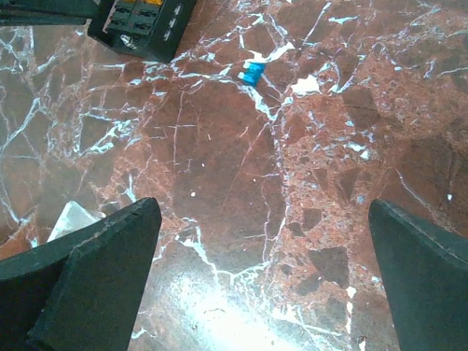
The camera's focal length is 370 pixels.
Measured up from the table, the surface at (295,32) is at zero centimetres.
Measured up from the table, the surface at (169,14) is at two centimetres.
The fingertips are eleven centimetres off the table.
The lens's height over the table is twenty-four centimetres.
